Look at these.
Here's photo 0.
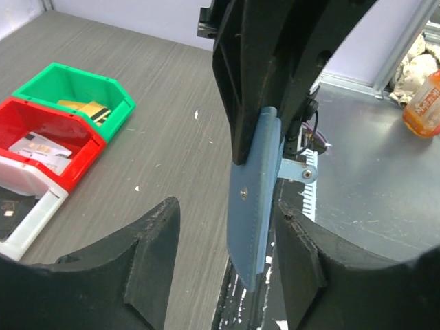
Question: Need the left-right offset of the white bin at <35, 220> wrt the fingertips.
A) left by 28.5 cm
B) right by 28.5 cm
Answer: A

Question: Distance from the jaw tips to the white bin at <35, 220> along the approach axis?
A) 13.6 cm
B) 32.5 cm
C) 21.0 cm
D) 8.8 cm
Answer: A

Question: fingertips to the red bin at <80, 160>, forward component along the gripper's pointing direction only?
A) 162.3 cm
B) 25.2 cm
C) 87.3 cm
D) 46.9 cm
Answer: B

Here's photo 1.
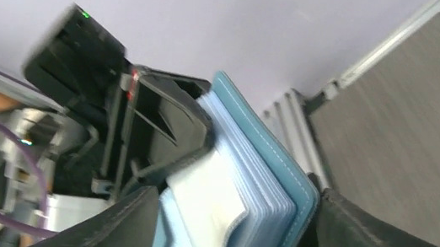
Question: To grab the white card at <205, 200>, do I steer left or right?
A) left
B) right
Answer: A

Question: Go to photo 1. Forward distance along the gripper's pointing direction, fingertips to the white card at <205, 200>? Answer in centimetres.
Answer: 0.8 cm

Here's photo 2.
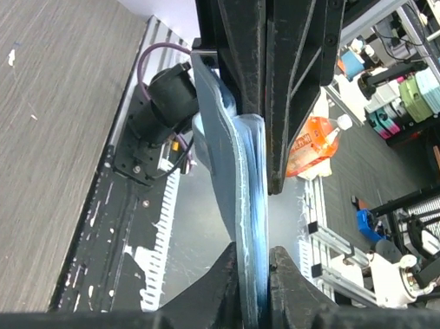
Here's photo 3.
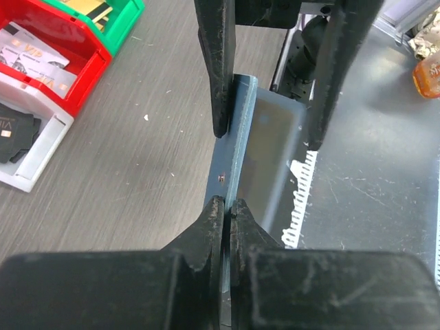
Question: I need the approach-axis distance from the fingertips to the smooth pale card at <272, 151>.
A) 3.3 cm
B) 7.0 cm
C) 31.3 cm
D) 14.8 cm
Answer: A

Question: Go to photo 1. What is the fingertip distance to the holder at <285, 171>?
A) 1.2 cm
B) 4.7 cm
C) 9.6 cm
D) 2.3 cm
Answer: D

